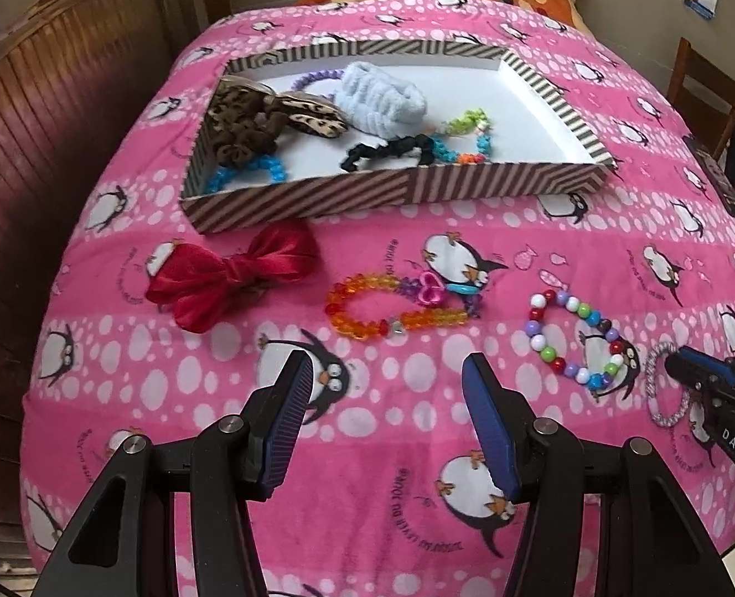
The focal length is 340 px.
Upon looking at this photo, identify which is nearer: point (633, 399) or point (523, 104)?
point (633, 399)

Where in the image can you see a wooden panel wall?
(30, 150)

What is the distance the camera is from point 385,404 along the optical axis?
17.0cm

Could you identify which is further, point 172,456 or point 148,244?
point 148,244

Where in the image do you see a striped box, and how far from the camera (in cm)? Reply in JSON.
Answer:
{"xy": [301, 200], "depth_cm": 20.4}

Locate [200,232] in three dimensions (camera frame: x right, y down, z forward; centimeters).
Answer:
(-11.6, -4.4, 21.3)

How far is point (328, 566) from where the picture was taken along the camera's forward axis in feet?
0.424

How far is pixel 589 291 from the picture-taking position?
199 mm

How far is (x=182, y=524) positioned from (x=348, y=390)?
0.124 metres

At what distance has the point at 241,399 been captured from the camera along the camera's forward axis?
6.68 inches

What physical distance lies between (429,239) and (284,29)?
16.11 inches

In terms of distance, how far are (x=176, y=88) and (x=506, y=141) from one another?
376mm

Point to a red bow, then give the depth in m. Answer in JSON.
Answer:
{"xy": [229, 274], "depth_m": 0.181}

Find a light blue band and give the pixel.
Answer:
[382, 98]

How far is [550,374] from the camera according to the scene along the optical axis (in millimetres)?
175

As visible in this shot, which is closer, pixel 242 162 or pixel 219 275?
pixel 219 275

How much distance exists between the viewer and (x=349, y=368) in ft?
0.587

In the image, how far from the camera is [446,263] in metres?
0.209

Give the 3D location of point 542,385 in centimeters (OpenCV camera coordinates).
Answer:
(9.9, 5.1, 17.2)

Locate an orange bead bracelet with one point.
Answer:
(370, 305)

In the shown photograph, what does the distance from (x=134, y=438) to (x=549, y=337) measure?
208mm

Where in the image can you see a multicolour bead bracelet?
(579, 341)

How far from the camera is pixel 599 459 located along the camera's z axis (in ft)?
0.211
